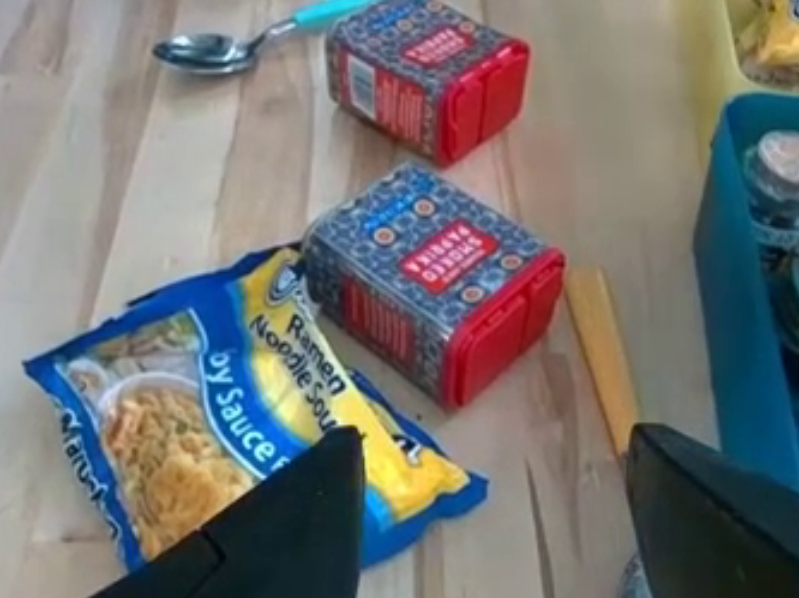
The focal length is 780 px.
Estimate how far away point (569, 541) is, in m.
0.277
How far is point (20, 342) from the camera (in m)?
0.317
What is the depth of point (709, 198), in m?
0.337
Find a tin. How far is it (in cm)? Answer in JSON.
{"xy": [430, 277], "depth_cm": 28.9}
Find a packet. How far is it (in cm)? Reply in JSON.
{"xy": [200, 387], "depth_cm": 27.3}
